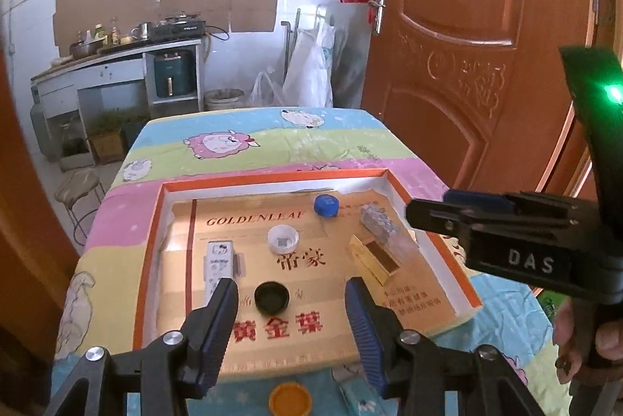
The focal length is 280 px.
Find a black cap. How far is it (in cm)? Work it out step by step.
Pixel: (269, 295)
Edge pixels: (254, 298), (289, 298)
Apparent span = 289 - 254 = 35 px
Real span ≈ 3.0 cm
Distance from the camera = focal length * real span / apparent span = 280 * 3.0 / 35 = 24.0 cm
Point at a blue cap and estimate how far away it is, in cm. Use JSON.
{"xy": [327, 204], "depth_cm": 32.2}
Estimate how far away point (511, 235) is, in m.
0.082
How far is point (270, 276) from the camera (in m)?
0.252
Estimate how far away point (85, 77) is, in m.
1.143
